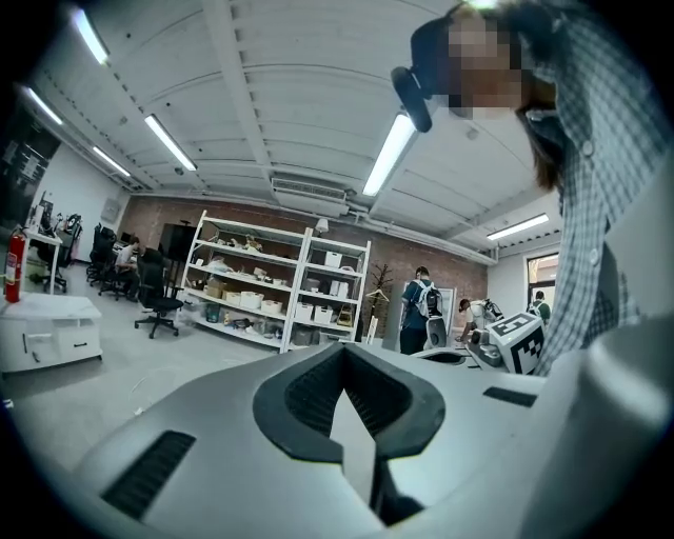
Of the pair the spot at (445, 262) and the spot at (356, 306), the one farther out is the spot at (445, 262).
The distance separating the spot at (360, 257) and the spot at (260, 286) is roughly 1.9 m.
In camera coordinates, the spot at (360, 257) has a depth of 3.0 m.
